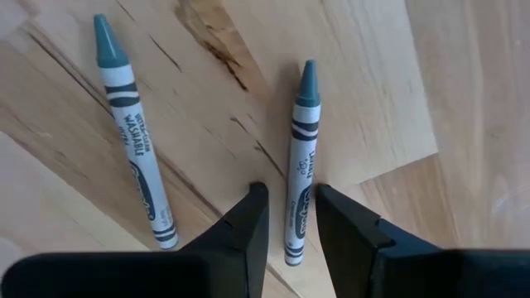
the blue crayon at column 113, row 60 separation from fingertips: 7.8 cm
